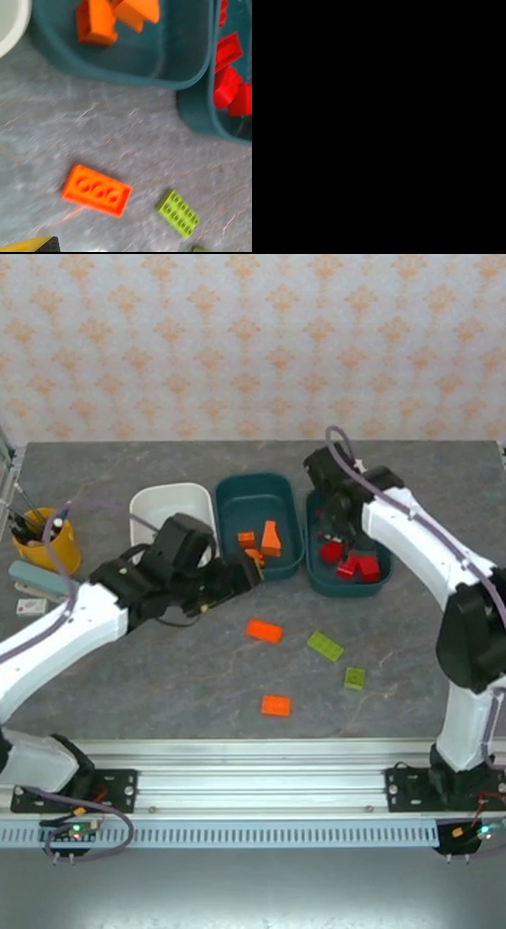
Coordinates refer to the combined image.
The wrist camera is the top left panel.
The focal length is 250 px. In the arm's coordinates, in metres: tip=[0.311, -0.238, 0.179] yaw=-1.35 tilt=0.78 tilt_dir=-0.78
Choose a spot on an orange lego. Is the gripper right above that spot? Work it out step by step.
Orange lego: at (96, 189)
Where the gripper would land: (42, 187)
Offset right in the picture: about 0.047 m
Offset up in the picture: about -0.008 m
Picture right, in the arm's axes = (cos(yaw), sin(yaw)) = (cos(-1.35), sin(-1.35)) = (0.219, -0.976)
Picture up, in the arm's axes = (-sin(yaw), cos(yaw)) = (0.976, 0.219)
Move = offset right * picture right + offset up * picture up = 0.047 * (0.219, -0.976) + (-0.008) * (0.976, 0.219) = (0.002, -0.048) m
Goal = tip + move = (0.311, -0.238) + (0.002, -0.048) = (0.313, -0.286) m
Length of the move = sqrt(0.002^2 + (-0.048)^2) = 0.048 m
Lined up (within 0.02 m)? 0.048 >= 0.02, so no
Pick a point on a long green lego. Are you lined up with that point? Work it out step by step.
Long green lego: at (178, 211)
Where the gripper would land: (42, 187)
Offset right in the picture: about 0.152 m
Offset up in the picture: about -0.048 m
Picture right, in the arm's axes = (cos(yaw), sin(yaw)) = (cos(-1.35), sin(-1.35)) = (0.219, -0.976)
Picture up, in the arm's axes = (-sin(yaw), cos(yaw)) = (0.976, 0.219)
Move = offset right * picture right + offset up * picture up = 0.152 * (0.219, -0.976) + (-0.048) * (0.976, 0.219) = (-0.014, -0.159) m
Goal = tip + move = (0.311, -0.238) + (-0.014, -0.159) = (0.297, -0.397) m
Length of the move = sqrt((-0.014)^2 + (-0.159)^2) = 0.160 m
Lined up (within 0.02 m)? 0.160 >= 0.02, so no
